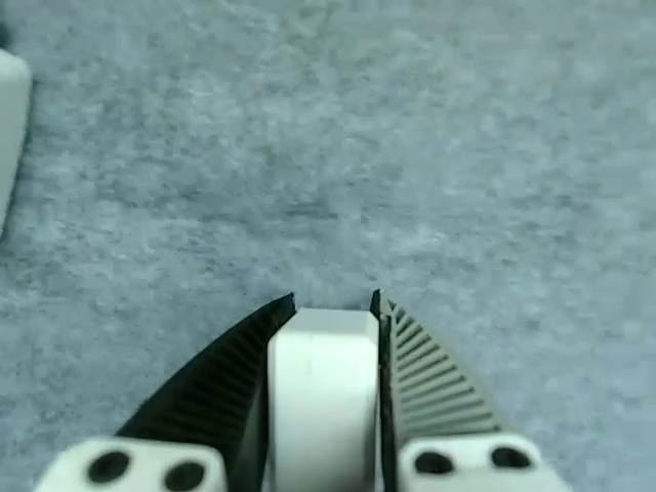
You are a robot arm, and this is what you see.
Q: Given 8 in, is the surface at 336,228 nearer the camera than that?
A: yep
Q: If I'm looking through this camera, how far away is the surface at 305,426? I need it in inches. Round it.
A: 4 in
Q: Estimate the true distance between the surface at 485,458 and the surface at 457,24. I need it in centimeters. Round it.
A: 9 cm
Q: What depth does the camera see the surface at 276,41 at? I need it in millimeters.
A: 103 mm
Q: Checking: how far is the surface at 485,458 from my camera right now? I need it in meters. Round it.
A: 0.07 m
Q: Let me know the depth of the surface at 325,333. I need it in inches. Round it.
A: 4 in
